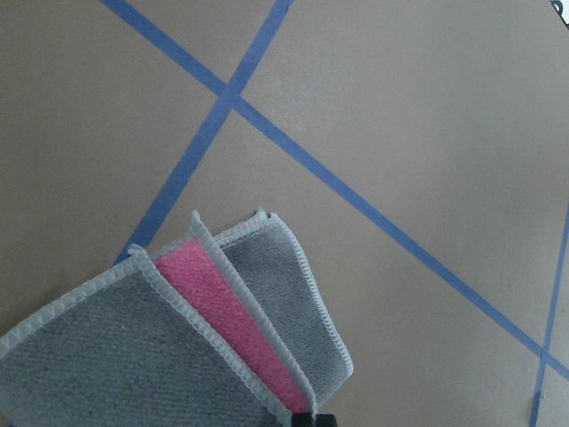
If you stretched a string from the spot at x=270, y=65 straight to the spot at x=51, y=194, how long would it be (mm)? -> 153 mm
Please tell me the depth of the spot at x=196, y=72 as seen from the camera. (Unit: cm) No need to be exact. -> 24 cm
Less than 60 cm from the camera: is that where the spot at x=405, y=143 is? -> yes
